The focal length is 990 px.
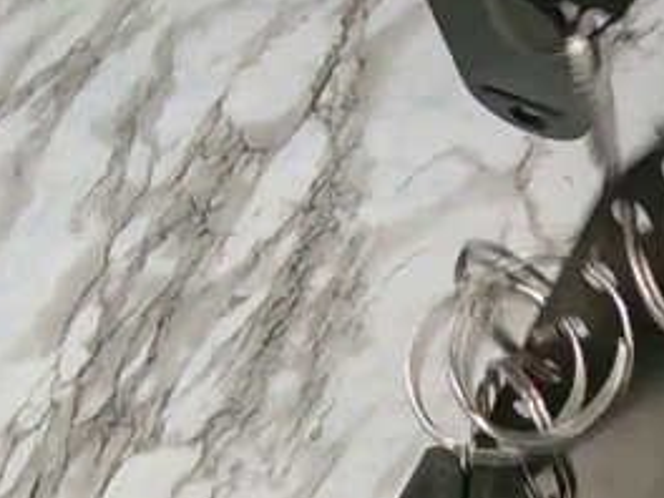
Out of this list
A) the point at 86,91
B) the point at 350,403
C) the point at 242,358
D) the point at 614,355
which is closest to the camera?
the point at 614,355

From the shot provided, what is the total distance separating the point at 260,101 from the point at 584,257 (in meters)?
0.288

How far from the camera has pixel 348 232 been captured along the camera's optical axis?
0.331 metres

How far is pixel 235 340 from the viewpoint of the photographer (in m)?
0.323

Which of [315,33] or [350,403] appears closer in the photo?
[350,403]

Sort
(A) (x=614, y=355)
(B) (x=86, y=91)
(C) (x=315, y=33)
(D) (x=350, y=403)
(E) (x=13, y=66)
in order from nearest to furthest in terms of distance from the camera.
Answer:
(A) (x=614, y=355) < (D) (x=350, y=403) < (C) (x=315, y=33) < (B) (x=86, y=91) < (E) (x=13, y=66)

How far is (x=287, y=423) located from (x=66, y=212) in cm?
17.3

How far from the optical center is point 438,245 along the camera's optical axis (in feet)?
1.007

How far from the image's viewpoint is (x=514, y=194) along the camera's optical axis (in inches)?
12.03

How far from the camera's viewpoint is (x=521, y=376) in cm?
13.6

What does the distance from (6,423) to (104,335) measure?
0.043 meters

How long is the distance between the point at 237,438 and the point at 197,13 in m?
0.252

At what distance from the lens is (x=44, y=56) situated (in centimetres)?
52.7

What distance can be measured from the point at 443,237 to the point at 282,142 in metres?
0.098

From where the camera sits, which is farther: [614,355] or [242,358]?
[242,358]

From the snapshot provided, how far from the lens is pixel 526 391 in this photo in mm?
134

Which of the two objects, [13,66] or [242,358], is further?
[13,66]

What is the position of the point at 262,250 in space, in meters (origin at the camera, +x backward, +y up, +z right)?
(-0.346, -0.001, -0.022)

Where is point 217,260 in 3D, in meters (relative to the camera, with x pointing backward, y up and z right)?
(-0.355, -0.005, -0.038)

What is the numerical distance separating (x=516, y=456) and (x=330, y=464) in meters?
0.142

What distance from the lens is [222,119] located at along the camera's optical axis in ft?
1.354

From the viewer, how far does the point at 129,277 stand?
372 millimetres

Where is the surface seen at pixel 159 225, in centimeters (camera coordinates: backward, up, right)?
(-38.5, 0.8, -6.2)
